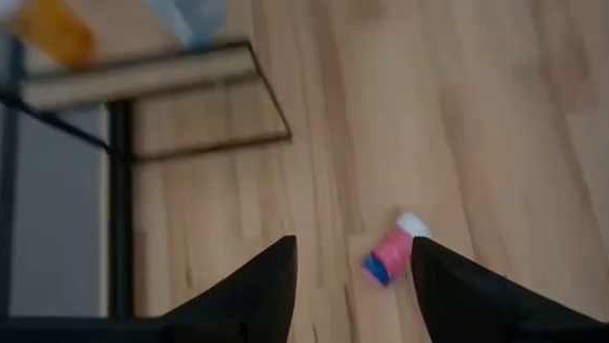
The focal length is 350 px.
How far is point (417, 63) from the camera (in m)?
0.428
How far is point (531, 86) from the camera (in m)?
0.413
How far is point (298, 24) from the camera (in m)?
0.450
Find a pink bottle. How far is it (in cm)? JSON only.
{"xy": [385, 260], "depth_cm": 34.5}
